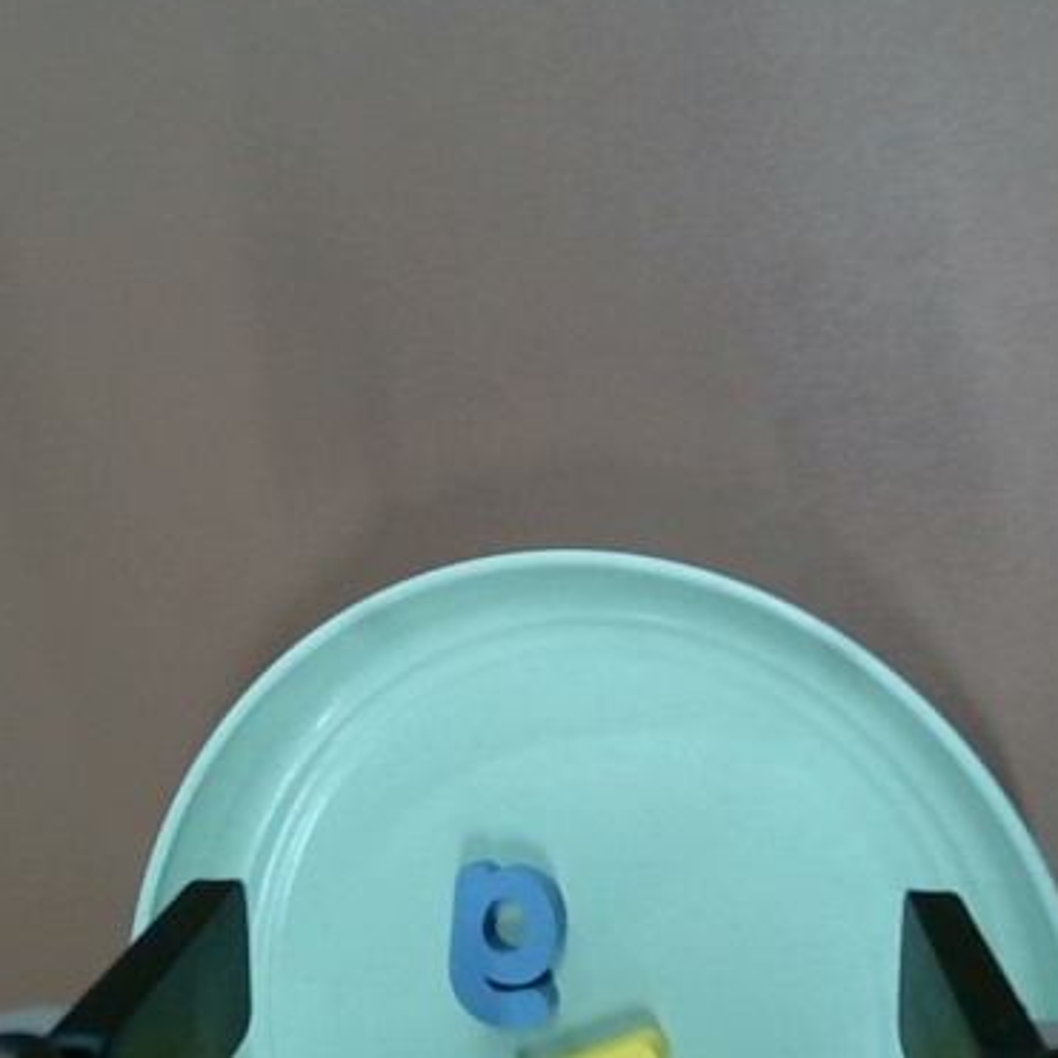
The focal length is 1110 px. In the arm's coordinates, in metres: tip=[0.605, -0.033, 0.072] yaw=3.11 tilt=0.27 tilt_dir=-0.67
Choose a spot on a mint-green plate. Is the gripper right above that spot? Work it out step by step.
Mint-green plate: at (627, 724)
Where the gripper would land: (675, 840)
Gap right in the image ~ -0.010 m
Gap up in the image ~ 0.025 m
Image right, in the arm's axes = (cos(yaw), sin(yaw)) = (cos(3.11), sin(3.11)) = (-1.000, 0.032)
Image up, in the arm's axes = (-sin(yaw), cos(yaw)) = (-0.032, -1.000)
Move = gap right * image right + gap up * image up = -0.010 * (-1.000, 0.032) + 0.025 * (-0.032, -1.000) = (0.009, -0.025) m
Goal = tip + move = (0.605, -0.033) + (0.009, -0.025) = (0.614, -0.058) m
Length of the move = sqrt(0.009**2 + (-0.025)**2) = 0.027 m
Lined up (within 0.02 m)? 0.027 >= 0.02, so no
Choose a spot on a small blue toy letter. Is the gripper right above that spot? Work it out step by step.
Small blue toy letter: at (501, 967)
Where the gripper would land: (675, 840)
Gap right in the image ~ -0.037 m
Gap up in the image ~ -0.026 m
Image right, in the arm's axes = (cos(yaw), sin(yaw)) = (cos(3.11), sin(3.11)) = (-1.000, 0.032)
Image up, in the arm's axes = (-sin(yaw), cos(yaw)) = (-0.032, -1.000)
Move = gap right * image right + gap up * image up = -0.037 * (-1.000, 0.032) + (-0.026) * (-0.032, -1.000) = (0.038, 0.025) m
Goal = tip + move = (0.605, -0.033) + (0.038, 0.025) = (0.643, -0.008) m
Length of the move = sqrt(0.038**2 + 0.025**2) = 0.045 m
Lined up (within 0.02 m)? 0.045 >= 0.02, so no
